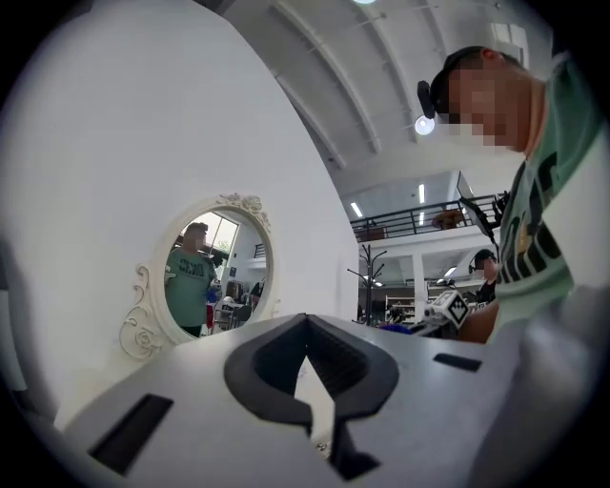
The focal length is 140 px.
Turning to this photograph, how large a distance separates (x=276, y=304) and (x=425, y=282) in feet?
11.68

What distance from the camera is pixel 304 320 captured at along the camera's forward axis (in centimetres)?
9.9

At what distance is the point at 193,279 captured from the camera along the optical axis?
46.1cm

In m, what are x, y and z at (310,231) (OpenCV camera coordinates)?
(0.045, -0.100, 1.065)

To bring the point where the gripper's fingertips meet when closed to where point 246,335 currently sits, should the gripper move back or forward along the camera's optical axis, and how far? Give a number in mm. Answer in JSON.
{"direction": "back", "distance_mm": 37}

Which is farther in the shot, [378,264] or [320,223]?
[378,264]

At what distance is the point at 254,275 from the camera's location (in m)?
0.69

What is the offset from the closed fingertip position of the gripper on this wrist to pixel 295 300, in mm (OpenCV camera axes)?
(-58, 286, 723)

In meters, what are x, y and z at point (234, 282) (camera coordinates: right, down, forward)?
(-0.314, 0.173, 0.606)

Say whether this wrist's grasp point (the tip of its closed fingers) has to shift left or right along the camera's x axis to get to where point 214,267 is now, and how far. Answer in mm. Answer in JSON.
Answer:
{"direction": "left", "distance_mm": 380}

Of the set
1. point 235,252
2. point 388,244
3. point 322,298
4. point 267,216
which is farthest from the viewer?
point 388,244

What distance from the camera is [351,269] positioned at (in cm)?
169.3

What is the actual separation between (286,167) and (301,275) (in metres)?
0.76

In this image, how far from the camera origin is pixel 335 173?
17.497 feet

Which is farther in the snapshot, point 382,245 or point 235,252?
point 382,245

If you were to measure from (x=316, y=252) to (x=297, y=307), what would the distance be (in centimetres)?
43.9

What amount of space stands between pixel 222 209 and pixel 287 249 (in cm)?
41.5

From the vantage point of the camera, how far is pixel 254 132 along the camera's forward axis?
29.27 inches

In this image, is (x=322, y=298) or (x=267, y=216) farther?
(x=322, y=298)

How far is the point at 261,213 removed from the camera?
0.70 meters

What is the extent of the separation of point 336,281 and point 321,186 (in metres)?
0.94

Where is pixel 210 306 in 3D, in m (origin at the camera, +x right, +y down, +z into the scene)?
(-0.379, 0.250, 0.495)

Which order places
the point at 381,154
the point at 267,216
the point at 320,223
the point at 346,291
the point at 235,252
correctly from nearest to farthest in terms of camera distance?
the point at 235,252 → the point at 267,216 → the point at 320,223 → the point at 346,291 → the point at 381,154

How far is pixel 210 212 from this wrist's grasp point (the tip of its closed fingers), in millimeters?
605

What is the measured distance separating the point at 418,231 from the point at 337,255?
372.3cm

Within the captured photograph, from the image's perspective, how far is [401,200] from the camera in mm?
4952

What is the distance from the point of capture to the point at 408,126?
3.35m
